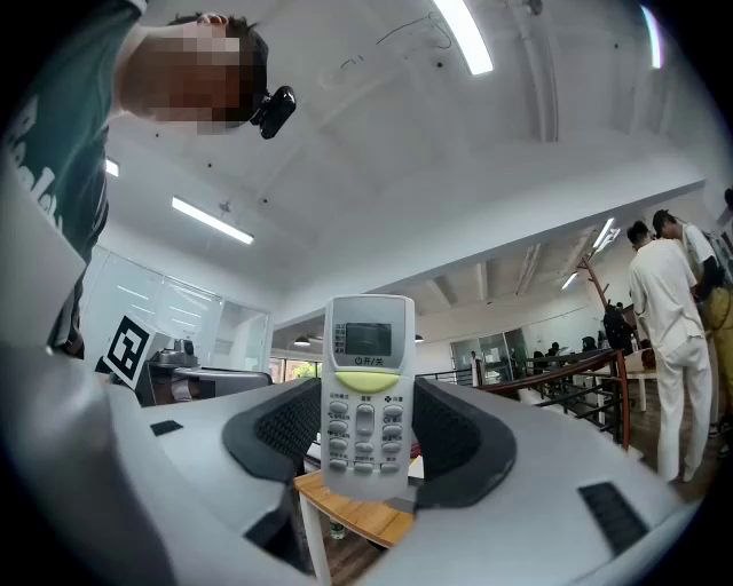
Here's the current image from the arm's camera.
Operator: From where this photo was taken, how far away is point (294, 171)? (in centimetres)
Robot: In this image, the depth of point (294, 171) is roughly 216.9 centimetres.
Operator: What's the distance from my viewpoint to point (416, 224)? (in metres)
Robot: In this image, the depth of point (416, 224) is roughly 2.043 metres.
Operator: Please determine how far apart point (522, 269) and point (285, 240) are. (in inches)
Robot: The distance from point (522, 269) to point (285, 240) is 245.1 inches.
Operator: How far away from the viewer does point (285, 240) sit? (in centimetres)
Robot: The camera sees point (285, 240) at a depth of 327.6 centimetres.
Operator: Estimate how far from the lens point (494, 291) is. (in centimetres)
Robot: Relative to the camera, point (494, 291) sits at a depth of 534.8 centimetres.
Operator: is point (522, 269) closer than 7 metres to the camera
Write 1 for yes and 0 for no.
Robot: 1
